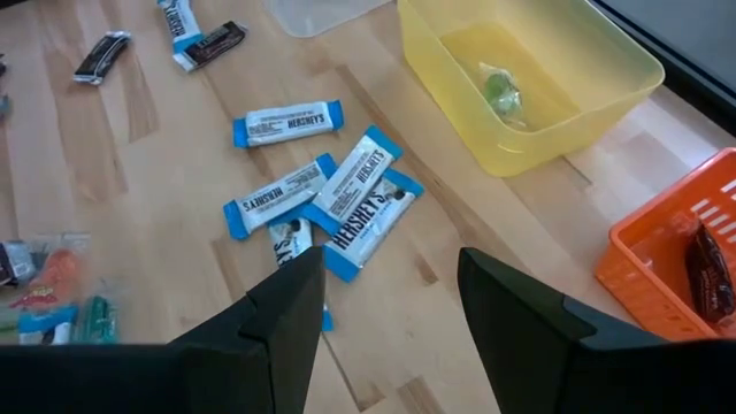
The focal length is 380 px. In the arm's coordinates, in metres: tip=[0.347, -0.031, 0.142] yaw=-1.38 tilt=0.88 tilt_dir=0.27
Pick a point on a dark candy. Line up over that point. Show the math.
Dark candy: pixel (702, 270)
Going straight down, the gripper lands at: (405, 349)
Offset right in the picture ≈ 0.191 m
Offset up in the picture ≈ 0.043 m
Picture right, in the arm's axes = (cos(yaw), sin(yaw)) = (cos(-1.38), sin(-1.38)) = (0.190, -0.982)
Picture up, in the arm's axes = (-sin(yaw), cos(yaw)) = (0.982, 0.190)
Move = offset right × picture right + offset up × picture up = 0.191 × (0.190, -0.982) + 0.043 × (0.982, 0.190) = (0.079, -0.179) m
New position = tip + move = (0.347, -0.031) + (0.079, -0.179) = (0.426, -0.210) m
Length of the move = √(0.079² + (-0.179)²) = 0.196 m
Lined up to begin with (within 0.02 m)? 0.196 ≥ 0.02, so no
